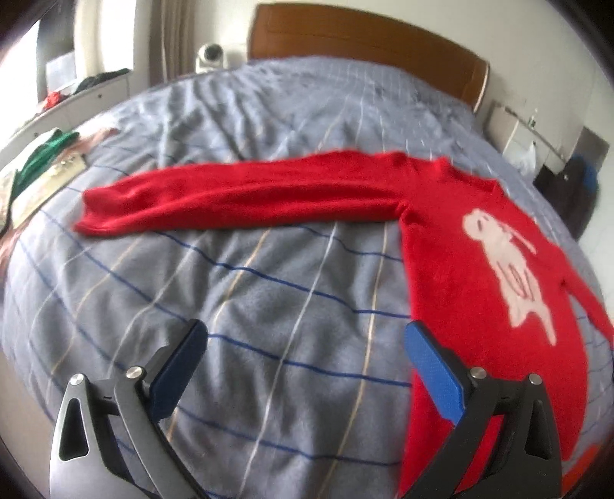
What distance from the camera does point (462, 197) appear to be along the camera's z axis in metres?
0.273

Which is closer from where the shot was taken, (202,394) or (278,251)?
(202,394)

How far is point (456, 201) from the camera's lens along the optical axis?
26.0cm

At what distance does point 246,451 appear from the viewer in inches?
3.32

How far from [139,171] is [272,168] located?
0.156 meters

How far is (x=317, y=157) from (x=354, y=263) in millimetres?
146

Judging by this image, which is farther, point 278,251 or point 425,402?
point 278,251

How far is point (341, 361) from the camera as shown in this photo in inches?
4.74

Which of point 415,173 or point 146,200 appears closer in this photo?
point 146,200

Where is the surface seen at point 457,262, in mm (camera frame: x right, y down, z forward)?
(135, 8, 178)

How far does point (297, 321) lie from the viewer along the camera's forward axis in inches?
5.22

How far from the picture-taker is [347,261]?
16.6cm

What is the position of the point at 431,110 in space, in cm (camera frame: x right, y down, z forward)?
(65.0, -73.1, 91.9)

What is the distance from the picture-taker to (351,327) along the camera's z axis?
0.440 ft

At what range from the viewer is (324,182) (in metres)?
0.205

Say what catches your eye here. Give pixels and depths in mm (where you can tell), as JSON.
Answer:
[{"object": "white cabinet", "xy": [518, 138]}, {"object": "red sweater", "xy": [472, 276], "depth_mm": 169}, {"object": "grey striped bedspread", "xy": [269, 292], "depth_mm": 141}, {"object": "wooden headboard", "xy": [365, 42]}, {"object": "dark jacket", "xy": [572, 192]}]

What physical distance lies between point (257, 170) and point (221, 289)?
0.134 metres

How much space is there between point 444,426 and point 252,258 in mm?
167
